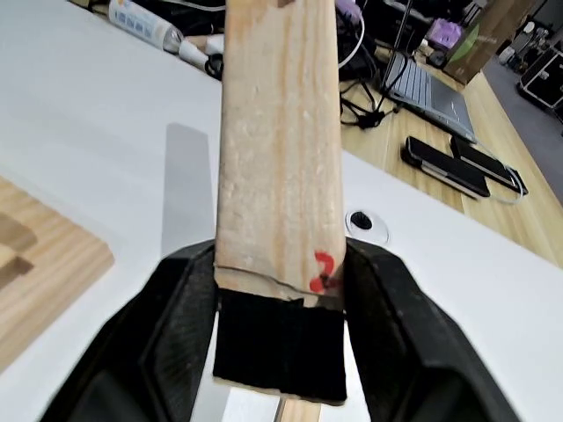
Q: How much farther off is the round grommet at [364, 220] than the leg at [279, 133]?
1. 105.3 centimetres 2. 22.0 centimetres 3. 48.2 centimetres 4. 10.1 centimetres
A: 2.
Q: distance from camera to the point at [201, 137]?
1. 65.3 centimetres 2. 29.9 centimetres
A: 2.
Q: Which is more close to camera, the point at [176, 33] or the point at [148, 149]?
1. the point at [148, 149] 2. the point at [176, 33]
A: 1.
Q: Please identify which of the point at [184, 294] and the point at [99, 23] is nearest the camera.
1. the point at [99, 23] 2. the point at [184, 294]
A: 2.
